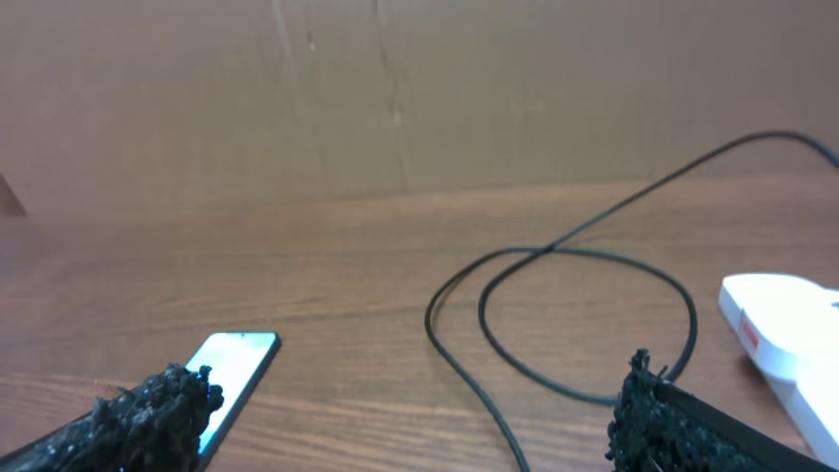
For alignment with the white adapter at 779,308, what lateral step should the arm take?
219mm right
Would you say the phone at 237,353 is less than 600mm from the gripper's fingertips? Return a boolean.
true
Moving forward 300mm along where it's aimed, does the hand stay short of the white adapter at 779,308? Return a boolean.
false
